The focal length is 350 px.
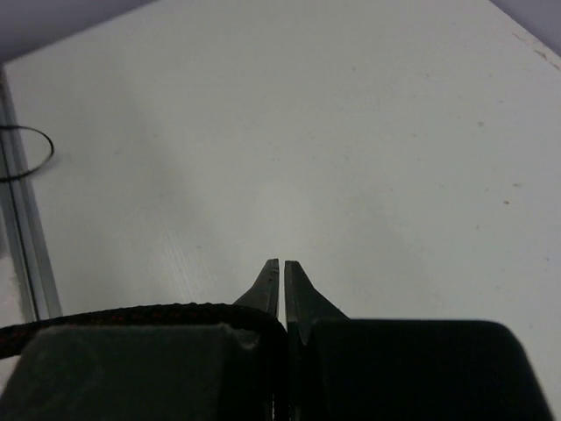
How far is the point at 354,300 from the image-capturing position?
1.155ft

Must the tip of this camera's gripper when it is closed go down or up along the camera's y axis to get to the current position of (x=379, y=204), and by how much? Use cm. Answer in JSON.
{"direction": "up", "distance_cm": 3.2}

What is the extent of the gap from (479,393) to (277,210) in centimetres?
37.0

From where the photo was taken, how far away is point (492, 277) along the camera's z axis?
0.351 metres

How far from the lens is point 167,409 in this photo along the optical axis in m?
0.030

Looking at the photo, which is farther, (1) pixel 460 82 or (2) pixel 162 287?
(1) pixel 460 82

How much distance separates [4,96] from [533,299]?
0.734 m

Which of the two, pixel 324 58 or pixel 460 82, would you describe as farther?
pixel 324 58

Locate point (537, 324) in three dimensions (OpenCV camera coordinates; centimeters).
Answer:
(24.5, 10.8, 33.0)

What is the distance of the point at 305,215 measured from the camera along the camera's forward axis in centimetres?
39.4

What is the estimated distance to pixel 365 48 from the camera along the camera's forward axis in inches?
19.28

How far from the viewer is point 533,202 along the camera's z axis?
379 millimetres

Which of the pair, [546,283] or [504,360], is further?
[546,283]

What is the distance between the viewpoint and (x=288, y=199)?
40.4cm

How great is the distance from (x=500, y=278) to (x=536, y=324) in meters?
0.050

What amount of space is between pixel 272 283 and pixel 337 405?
0.085 metres

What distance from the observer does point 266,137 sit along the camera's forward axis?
1.449ft

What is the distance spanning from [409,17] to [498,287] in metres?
0.401

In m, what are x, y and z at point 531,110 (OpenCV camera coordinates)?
(0.310, -0.129, 0.427)

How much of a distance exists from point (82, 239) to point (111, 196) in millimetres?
62

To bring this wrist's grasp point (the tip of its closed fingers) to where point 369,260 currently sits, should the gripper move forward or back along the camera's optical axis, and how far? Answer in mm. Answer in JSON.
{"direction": "forward", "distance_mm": 219}

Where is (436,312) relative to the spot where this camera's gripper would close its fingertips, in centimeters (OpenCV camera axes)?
(15.4, 7.6, 19.3)

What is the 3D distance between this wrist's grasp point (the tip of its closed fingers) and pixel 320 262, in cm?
22.8

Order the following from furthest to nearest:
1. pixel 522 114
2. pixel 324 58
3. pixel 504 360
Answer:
pixel 324 58
pixel 522 114
pixel 504 360

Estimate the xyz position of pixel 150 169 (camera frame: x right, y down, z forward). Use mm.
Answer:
(-170, -55, 436)

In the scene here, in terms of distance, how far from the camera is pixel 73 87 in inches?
19.87

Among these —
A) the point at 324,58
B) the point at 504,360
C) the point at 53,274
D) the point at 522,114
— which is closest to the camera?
the point at 504,360
